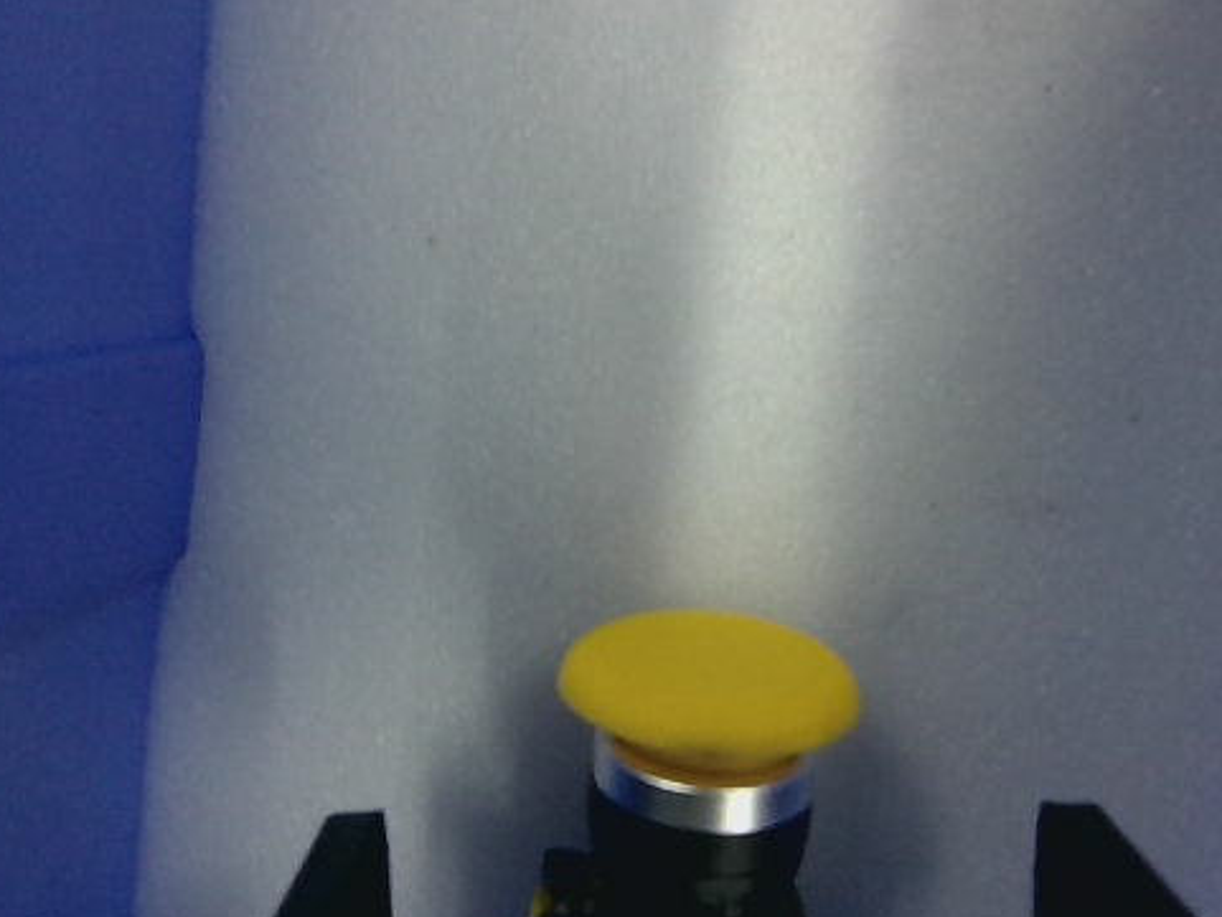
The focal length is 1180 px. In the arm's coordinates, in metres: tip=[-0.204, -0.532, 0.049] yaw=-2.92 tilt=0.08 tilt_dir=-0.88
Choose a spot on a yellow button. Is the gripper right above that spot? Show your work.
Yellow button: at (725, 694)
Spot straight below the gripper: (706, 846)
Offset right in the picture ≈ 0.003 m
Offset up in the picture ≈ 0.022 m
Picture right, in the arm's axes = (cos(yaw), sin(yaw)) = (cos(-2.92), sin(-2.92)) = (-0.976, -0.220)
Picture up, in the arm's axes = (-sin(yaw), cos(yaw)) = (0.220, -0.976)
Move = offset right × picture right + offset up × picture up = 0.003 × (-0.976, -0.220) + 0.022 × (0.220, -0.976) = (0.002, -0.022) m
New position = tip + move = (-0.204, -0.532) + (0.002, -0.022) = (-0.202, -0.554) m
Distance to move = √(0.002² + (-0.022)²) = 0.022 m
Lined up (within 0.02 m)? 0.022 ≥ 0.02, so no
